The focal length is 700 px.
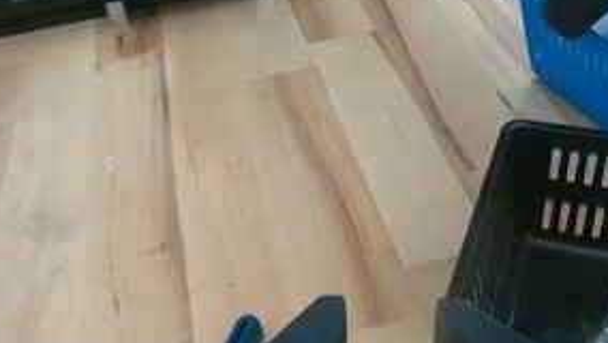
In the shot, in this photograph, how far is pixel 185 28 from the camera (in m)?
0.491

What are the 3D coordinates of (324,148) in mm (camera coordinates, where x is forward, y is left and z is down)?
(369, -11, -12)

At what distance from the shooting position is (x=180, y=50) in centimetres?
47.0

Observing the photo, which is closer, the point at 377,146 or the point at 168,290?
the point at 168,290

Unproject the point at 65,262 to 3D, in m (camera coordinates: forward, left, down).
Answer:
(0.327, 0.110, 0.043)

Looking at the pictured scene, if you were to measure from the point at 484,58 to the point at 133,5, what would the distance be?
0.253 m

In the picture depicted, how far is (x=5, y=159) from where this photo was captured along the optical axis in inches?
15.69

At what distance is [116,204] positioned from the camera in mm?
356

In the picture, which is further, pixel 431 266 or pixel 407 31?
pixel 407 31

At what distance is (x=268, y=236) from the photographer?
0.324m

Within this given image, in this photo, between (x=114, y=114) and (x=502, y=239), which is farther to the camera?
(x=114, y=114)

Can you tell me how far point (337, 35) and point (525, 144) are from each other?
0.211 m

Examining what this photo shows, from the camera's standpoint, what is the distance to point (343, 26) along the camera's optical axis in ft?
1.533

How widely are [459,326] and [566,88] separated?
1.003 ft

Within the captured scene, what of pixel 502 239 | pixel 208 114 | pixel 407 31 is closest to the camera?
pixel 502 239

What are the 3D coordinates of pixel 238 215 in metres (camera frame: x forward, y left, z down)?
(0.337, 0.031, 0.021)

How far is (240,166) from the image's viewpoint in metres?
0.367

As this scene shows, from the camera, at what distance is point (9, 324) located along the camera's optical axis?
0.302 meters

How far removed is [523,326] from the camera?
264mm

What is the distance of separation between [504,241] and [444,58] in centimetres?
18.1

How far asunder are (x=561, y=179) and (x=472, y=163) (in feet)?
0.230

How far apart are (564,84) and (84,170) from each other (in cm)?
26.1

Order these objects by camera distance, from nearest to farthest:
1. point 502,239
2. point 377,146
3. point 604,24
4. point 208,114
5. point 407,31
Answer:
point 502,239
point 604,24
point 377,146
point 208,114
point 407,31
